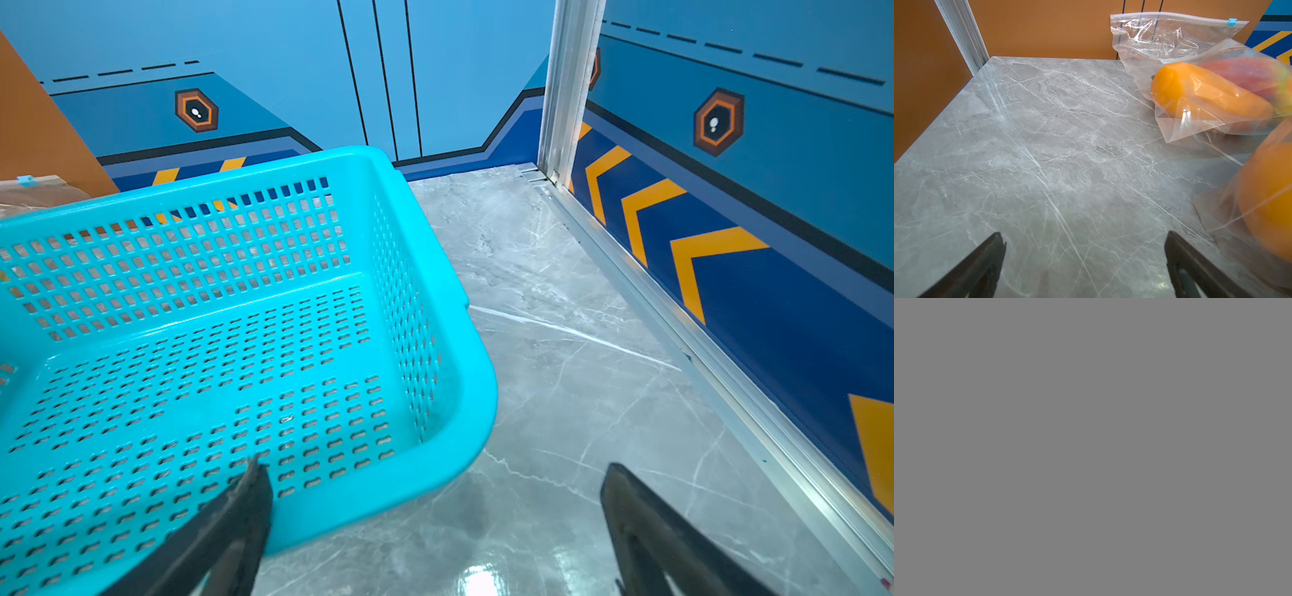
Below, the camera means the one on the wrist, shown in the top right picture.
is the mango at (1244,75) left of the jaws No
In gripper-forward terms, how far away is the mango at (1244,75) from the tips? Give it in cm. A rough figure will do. About 18 cm
